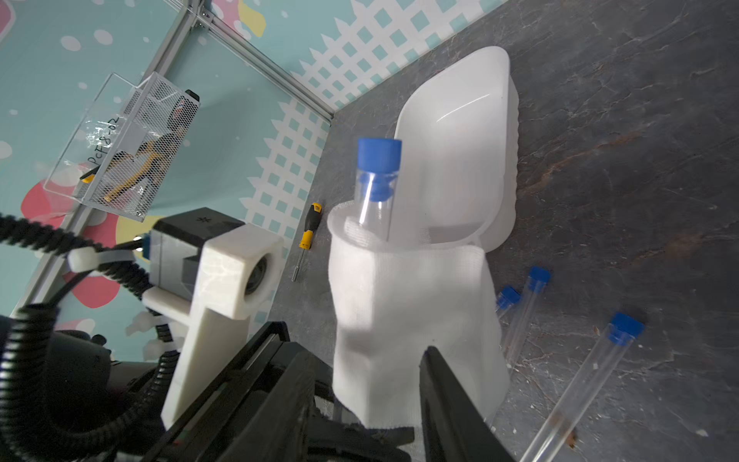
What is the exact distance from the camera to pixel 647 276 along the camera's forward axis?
0.198 metres

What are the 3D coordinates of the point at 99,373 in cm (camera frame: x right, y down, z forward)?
(-14.0, 7.4, 13.7)

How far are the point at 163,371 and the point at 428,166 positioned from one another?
1.242 ft

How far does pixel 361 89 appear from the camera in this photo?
29.68 inches

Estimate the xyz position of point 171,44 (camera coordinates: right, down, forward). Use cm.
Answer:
(-45.2, -39.4, 60.6)

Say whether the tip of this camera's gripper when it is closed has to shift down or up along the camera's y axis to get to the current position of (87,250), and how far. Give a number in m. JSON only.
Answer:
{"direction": "up", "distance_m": 0.040}

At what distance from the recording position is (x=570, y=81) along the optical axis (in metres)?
0.294

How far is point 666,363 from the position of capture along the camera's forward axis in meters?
0.178

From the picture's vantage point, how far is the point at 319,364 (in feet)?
0.486

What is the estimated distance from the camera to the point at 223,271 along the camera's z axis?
10.4 centimetres

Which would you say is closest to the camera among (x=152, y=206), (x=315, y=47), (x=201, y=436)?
(x=201, y=436)

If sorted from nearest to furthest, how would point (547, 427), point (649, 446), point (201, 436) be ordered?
point (201, 436), point (649, 446), point (547, 427)

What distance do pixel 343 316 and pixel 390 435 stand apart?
0.068m

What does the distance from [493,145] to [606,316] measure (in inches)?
8.35

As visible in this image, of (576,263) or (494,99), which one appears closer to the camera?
(576,263)

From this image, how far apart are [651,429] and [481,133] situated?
0.309 meters

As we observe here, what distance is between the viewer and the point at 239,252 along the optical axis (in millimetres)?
106

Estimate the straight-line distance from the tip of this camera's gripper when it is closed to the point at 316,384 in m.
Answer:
0.050

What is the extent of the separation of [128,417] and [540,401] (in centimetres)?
28.6

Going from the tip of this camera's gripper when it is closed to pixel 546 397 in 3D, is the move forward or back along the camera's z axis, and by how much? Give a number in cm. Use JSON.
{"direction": "forward", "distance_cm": 12.2}

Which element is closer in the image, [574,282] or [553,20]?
[574,282]

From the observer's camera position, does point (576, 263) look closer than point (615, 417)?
No

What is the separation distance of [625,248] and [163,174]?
2.213 feet

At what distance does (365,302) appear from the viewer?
9.5cm

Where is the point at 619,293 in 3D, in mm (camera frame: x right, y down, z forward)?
(204, 52, 206)

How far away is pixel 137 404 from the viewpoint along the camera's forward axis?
0.133 m

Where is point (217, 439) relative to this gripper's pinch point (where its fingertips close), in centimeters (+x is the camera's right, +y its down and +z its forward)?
(-6.2, 3.4, 1.3)
